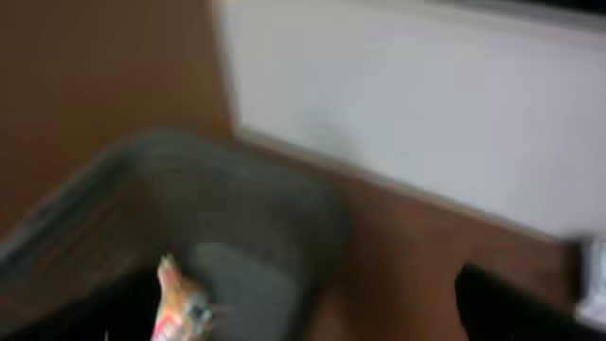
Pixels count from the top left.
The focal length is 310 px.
more distant of the surface at column 126, row 296 / the orange-and-red packet located at column 175, row 308: orange-and-red packet located at column 175, row 308
measured depth of the surface at column 161, row 35 (cm): 57.2
nearer item, the surface at column 573, row 304 vs the surface at column 479, row 26: surface at column 479, row 26
more distant: the surface at column 179, row 67 or the surface at column 547, row 323: surface at column 179, row 67
the surface at column 159, row 15 range from camera (cm): 55.3
